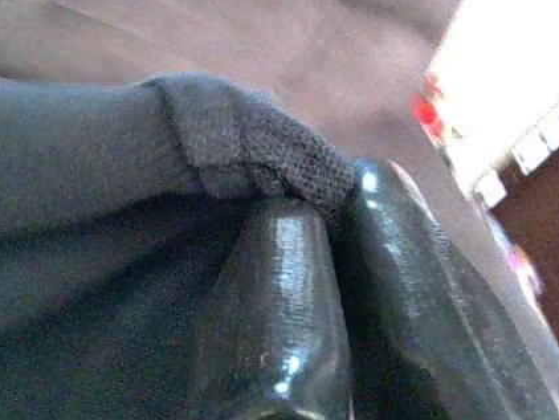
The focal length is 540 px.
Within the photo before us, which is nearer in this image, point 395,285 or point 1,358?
point 395,285

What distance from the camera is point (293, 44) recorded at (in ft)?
3.106

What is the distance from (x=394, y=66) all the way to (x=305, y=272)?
104.2 centimetres

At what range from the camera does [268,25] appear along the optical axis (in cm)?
91.8

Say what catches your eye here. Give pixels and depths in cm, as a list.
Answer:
- garment [243, 143]: 7.6 cm

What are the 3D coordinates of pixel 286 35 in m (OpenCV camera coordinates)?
(0.011, -0.309, 0.937)

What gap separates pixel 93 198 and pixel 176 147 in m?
0.015

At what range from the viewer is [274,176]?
0.256 feet

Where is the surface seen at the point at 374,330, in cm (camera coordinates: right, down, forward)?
(1.1, 1.4, 6.4)

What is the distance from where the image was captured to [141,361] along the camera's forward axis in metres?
0.092

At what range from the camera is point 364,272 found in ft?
0.225

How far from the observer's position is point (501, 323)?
2.52 inches

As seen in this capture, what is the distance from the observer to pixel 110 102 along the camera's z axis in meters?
0.081

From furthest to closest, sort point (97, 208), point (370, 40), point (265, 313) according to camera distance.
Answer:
point (370, 40), point (97, 208), point (265, 313)

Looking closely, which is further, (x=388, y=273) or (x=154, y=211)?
(x=154, y=211)

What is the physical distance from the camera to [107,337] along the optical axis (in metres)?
0.092

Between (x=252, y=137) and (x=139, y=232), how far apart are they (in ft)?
0.086
